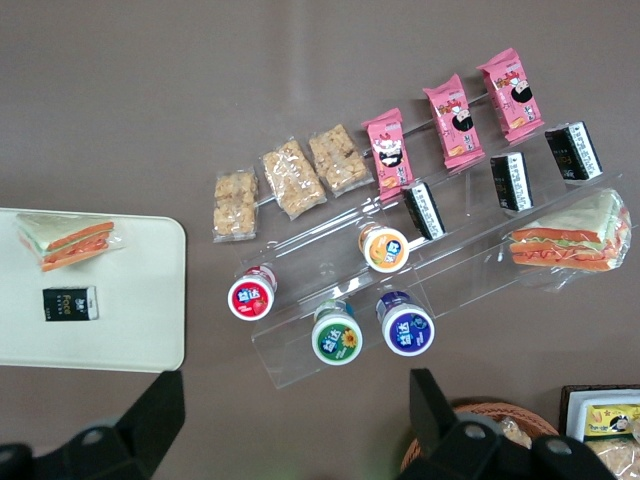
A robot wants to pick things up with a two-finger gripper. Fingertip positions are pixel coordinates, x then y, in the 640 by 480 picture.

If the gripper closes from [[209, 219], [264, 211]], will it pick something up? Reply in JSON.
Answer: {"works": true}

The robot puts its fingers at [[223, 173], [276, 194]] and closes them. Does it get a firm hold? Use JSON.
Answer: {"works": false, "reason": "slips"}

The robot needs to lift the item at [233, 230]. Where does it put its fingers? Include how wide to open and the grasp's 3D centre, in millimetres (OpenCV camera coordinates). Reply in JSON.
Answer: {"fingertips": [[211, 206], [262, 204]], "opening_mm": 81, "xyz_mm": [-136, -55, 601]}

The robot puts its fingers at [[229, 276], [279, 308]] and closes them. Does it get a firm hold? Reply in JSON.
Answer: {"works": true}

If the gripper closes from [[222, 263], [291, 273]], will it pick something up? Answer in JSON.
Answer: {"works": false, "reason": "slips"}

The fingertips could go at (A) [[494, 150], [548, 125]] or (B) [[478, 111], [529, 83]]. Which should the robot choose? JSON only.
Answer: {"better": "B", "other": "off_balance"}

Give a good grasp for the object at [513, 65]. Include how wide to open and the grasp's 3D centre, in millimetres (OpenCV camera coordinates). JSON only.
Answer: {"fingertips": [[480, 119], [533, 91]], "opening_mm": 90, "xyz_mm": [276, -204, 578]}

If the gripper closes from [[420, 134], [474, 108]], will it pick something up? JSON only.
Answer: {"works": true}

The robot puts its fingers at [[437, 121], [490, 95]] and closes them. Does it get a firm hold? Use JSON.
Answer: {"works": false, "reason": "finger_hits_object"}

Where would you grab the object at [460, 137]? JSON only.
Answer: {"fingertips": [[423, 136], [474, 117]]}

